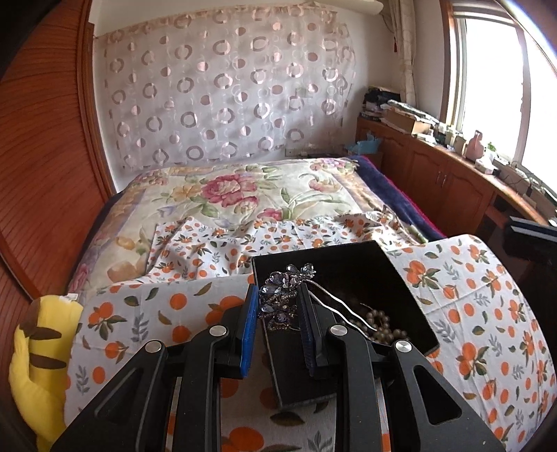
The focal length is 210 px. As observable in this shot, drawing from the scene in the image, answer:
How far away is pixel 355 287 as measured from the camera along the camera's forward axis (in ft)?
0.688

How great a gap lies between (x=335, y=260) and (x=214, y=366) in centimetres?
16.1

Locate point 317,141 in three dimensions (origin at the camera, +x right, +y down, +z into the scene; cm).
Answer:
(37.8, -92.0, 189.7)

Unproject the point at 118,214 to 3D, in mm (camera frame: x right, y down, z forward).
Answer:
(-690, -98, 735)

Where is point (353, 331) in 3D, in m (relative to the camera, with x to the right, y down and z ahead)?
(0.030, 0.038, 0.076)

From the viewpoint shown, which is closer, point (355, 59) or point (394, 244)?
point (394, 244)

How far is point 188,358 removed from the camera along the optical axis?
0.201ft

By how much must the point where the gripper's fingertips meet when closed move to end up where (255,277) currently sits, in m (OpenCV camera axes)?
(-0.019, -0.002, 0.042)

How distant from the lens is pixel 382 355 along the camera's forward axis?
0.066 m

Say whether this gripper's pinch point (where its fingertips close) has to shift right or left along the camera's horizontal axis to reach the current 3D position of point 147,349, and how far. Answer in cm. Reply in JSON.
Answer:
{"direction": "left", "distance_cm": 4.9}

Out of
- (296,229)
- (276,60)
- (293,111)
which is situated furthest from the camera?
(293,111)

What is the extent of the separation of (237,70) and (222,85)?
184 mm

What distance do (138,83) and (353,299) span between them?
2095 millimetres

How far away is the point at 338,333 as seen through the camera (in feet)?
0.244

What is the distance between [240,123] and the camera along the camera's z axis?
1.680 metres

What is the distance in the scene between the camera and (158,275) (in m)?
0.521

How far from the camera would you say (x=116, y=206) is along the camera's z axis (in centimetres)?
78.9

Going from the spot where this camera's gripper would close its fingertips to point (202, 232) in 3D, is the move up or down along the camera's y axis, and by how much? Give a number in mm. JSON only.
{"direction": "up", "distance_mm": 50}

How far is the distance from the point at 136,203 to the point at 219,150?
116.4cm

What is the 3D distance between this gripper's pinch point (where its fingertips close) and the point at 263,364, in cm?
8.6

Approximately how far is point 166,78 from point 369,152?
1841mm

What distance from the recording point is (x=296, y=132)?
1828 mm

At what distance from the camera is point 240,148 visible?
1.823 metres

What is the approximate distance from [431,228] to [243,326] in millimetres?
949

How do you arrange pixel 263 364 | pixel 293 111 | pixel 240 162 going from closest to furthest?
pixel 263 364 → pixel 293 111 → pixel 240 162

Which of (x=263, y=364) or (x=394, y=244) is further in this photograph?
(x=394, y=244)
